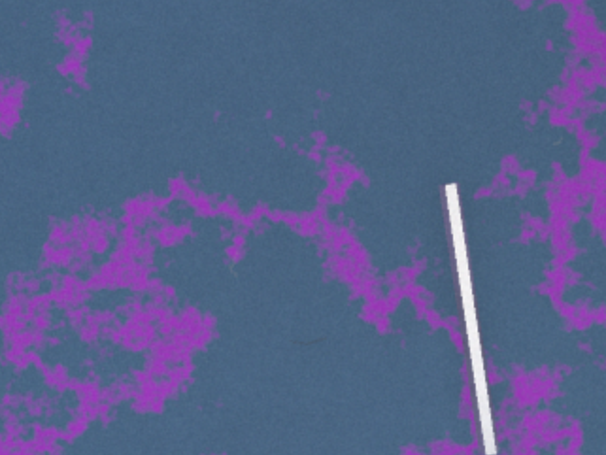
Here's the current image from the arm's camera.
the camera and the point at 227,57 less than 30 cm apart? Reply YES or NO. YES
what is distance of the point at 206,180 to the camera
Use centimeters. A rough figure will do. Its depth is about 17 cm.
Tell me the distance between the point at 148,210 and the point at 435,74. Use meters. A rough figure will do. Close to 0.09 m.
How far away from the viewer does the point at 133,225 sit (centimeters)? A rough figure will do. Approximately 17 cm.
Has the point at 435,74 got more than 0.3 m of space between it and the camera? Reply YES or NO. NO
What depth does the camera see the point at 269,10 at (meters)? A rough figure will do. That's 0.17 m.
